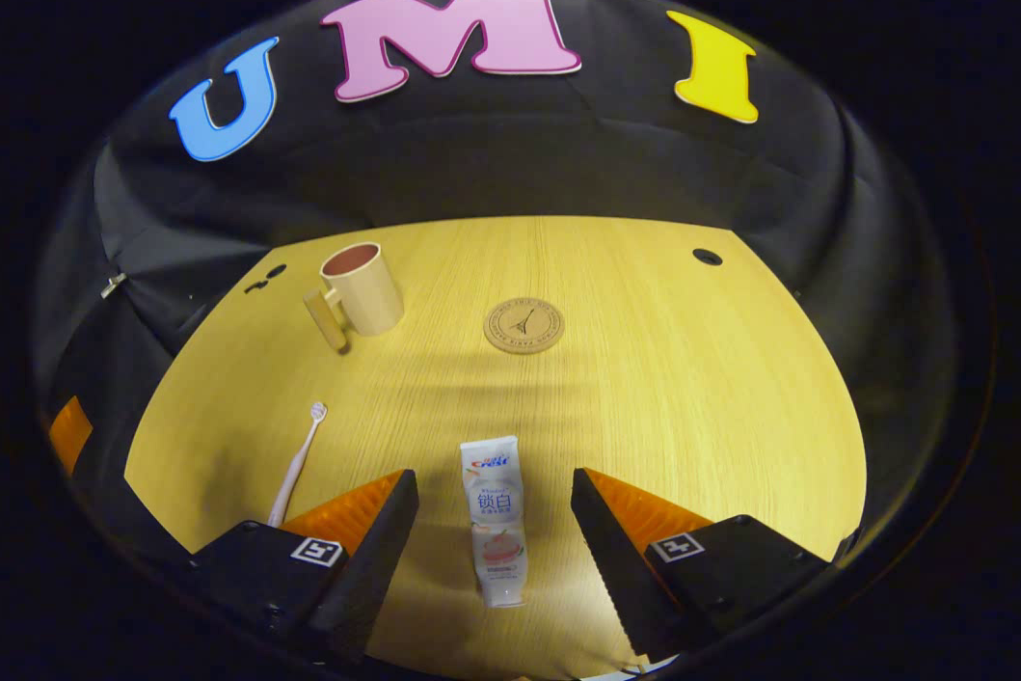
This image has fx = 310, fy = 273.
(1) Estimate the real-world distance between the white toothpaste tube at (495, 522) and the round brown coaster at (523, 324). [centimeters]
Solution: Roughly 24.5 centimeters
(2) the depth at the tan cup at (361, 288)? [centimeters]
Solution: Roughly 33.3 centimeters
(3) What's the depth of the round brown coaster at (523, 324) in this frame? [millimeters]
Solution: Roughly 363 millimeters
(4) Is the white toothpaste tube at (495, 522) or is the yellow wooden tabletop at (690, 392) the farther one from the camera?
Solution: The yellow wooden tabletop
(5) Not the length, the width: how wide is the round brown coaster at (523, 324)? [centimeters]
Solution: Roughly 9.3 centimeters
